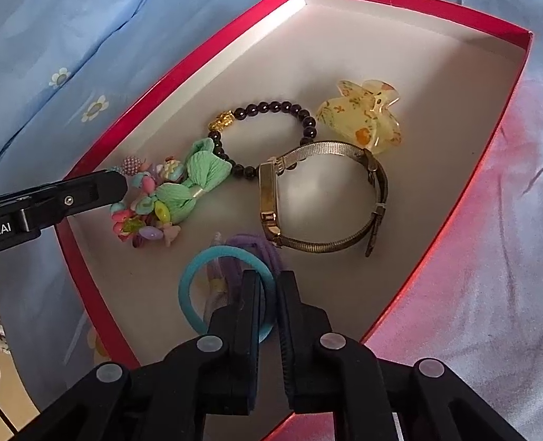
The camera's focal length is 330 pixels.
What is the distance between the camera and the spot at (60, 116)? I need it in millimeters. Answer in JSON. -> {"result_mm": 402}
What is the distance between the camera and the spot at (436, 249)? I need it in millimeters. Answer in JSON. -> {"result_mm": 125}
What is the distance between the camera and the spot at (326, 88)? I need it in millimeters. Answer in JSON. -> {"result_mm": 194}
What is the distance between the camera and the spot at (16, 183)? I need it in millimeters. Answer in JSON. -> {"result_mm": 349}
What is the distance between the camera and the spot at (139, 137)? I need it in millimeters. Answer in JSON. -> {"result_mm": 225}
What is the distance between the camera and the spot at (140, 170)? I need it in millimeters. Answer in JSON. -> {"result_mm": 214}
